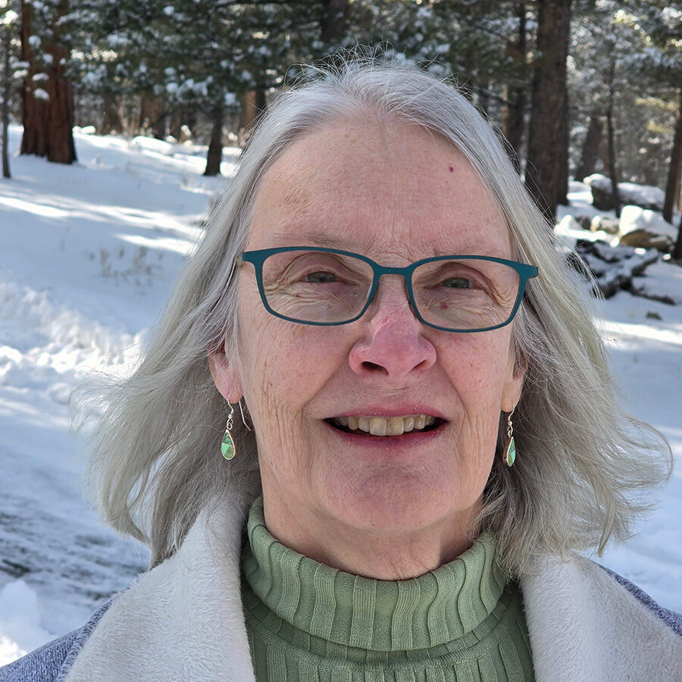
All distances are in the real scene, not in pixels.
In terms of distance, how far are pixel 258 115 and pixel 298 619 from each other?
117 cm

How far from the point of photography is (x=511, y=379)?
1780mm

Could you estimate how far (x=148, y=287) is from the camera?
25.7ft

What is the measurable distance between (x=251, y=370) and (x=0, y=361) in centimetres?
458

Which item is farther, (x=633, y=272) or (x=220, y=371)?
(x=633, y=272)

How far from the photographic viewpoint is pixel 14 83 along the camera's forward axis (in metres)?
16.5

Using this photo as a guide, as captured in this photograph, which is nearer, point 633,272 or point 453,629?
point 453,629

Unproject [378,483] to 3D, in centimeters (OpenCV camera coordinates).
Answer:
(7, 25, 147)

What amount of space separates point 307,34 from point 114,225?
3633 mm

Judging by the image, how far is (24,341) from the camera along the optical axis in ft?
19.9

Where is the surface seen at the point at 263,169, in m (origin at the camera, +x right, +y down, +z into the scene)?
(-0.16, -0.35, 1.72)

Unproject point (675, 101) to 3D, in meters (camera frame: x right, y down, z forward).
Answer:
(8.37, -6.00, 20.95)

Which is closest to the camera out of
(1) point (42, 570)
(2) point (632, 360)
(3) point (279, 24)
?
(1) point (42, 570)

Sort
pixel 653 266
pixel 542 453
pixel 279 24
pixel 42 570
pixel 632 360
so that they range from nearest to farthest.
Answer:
1. pixel 542 453
2. pixel 42 570
3. pixel 632 360
4. pixel 279 24
5. pixel 653 266

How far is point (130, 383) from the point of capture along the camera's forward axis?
2.00 m

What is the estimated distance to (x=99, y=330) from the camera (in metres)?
6.34

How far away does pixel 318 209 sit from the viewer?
156 cm

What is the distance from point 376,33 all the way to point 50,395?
531 cm

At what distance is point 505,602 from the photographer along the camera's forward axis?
181cm

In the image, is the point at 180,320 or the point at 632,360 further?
the point at 632,360

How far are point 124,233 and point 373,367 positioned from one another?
8739 millimetres

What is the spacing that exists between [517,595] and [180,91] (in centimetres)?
858

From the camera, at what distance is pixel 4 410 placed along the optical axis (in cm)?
506
